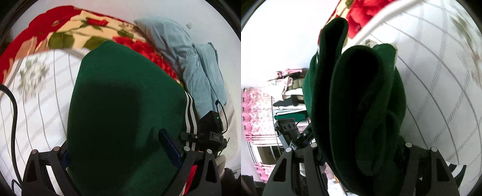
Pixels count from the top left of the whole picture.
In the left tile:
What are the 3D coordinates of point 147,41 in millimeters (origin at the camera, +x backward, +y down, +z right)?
(-520, -416, 184)

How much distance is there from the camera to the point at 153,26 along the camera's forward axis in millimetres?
400

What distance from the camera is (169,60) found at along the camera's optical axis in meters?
0.502

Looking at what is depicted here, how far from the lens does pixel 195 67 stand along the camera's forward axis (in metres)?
0.422

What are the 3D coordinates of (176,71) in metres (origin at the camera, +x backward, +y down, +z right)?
(-0.520, -0.205, 0.370)

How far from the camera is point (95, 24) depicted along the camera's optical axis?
15.33 inches

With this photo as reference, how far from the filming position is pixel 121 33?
0.457 m

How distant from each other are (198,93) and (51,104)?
766 mm

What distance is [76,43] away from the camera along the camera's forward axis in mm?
286

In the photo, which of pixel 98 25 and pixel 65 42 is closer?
pixel 65 42

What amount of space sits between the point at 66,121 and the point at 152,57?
0.507 meters

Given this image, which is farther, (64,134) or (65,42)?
(65,42)

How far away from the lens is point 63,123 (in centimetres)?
17.9

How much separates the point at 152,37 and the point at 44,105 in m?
0.630

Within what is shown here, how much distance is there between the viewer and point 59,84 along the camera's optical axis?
0.211 meters

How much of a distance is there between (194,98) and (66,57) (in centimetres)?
73.8

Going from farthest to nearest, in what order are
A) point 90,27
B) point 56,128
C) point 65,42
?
point 90,27
point 65,42
point 56,128
